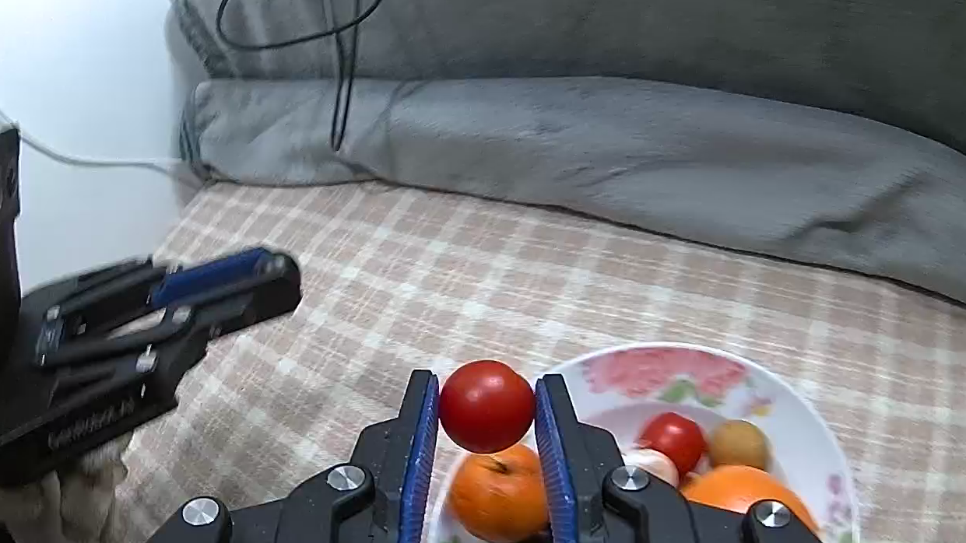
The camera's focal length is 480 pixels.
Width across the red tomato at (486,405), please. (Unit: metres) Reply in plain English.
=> Approximately 0.025 m.
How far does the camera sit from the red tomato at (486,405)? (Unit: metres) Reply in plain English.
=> Roughly 0.120 m.
